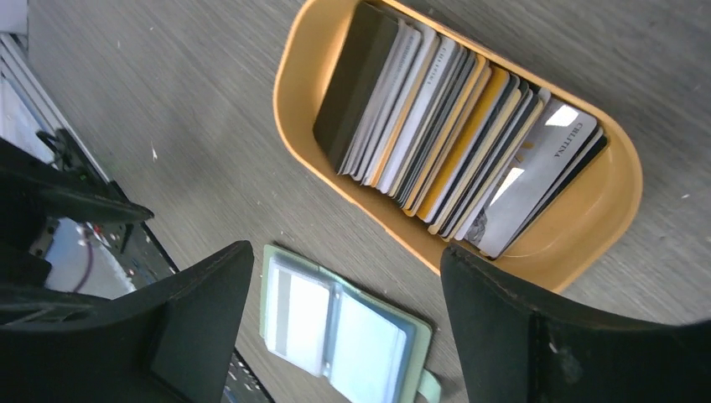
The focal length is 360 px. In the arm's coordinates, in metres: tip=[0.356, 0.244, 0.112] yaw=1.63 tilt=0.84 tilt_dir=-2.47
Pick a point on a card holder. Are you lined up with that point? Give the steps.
Card holder: at (335, 332)
Going straight down, the gripper lands at: (408, 217)
Gap right in the picture ≈ -0.073 m
Gap up in the picture ≈ -0.110 m
Picture right, in the arm's axes = (cos(yaw), sin(yaw)) = (cos(1.63), sin(1.63)) = (-0.059, 0.998)
Picture up, in the arm's axes = (-sin(yaw), cos(yaw)) = (-0.998, -0.059)
Move = gap right · picture right + gap up · picture up = -0.073 · (-0.059, 0.998) + (-0.110) · (-0.998, -0.059) = (0.114, -0.066) m
Goal = tip + move = (0.356, 0.244) + (0.114, -0.066) = (0.470, 0.178) m
Length of the move = √(0.114² + (-0.066)²) = 0.132 m
Lined up (within 0.02 m)? 0.132 ≥ 0.02, so no
